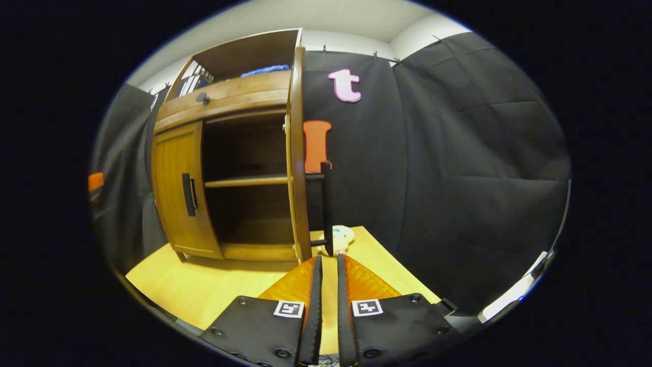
From where this photo was taken, how far away is the spot at (200, 234) (inches)?

Roughly 15.4in from the viewpoint.

Which is more close to camera, the spot at (278, 240) or the spot at (347, 162)?

The spot at (278, 240) is closest.

Depth estimate for the spot at (412, 119), please. Give it in inches.

Roughly 30.4in from the viewpoint.

How far is the spot at (321, 107) from where the picture was taken (inches)?

Depth: 29.5in.

distance camera the spot at (408, 110)
Give it in inches.

Looks like 30.9in.

Taking depth into account, what's the distance between the spot at (408, 110) and the spot at (278, 240) (inches)?

Approximately 40.2in.

